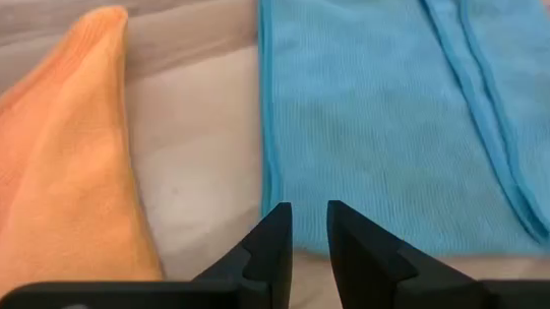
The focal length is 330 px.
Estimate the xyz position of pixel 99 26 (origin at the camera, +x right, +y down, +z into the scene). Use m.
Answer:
(-0.086, -0.062, 0.161)

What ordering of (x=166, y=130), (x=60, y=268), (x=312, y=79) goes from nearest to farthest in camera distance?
(x=60, y=268)
(x=166, y=130)
(x=312, y=79)

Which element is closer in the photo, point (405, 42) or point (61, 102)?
point (61, 102)

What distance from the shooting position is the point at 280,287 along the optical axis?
0.212ft

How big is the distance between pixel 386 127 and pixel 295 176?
0.208ft

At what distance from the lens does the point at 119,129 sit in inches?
5.63

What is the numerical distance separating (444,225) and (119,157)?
158 millimetres

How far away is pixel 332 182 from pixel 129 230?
3.76 inches

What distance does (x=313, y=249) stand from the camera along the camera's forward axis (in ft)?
0.489

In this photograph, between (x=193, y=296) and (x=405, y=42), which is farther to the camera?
(x=405, y=42)

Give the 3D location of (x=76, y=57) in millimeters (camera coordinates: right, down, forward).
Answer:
(-93, -46, 155)

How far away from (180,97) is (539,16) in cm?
28.5

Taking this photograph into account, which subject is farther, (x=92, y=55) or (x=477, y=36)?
(x=477, y=36)

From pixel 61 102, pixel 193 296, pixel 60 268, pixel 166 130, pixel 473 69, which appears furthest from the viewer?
pixel 473 69

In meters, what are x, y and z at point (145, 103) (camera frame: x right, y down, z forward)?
(-0.066, -0.026, 0.169)

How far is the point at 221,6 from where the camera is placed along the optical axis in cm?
20.7

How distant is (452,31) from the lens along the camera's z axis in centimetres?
23.3

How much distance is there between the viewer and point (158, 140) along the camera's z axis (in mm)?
161

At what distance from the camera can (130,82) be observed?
0.172 metres

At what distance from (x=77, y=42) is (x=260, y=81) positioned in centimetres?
9.2

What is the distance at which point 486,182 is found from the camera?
182 mm

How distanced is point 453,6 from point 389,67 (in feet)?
0.302

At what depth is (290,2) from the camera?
0.716 feet
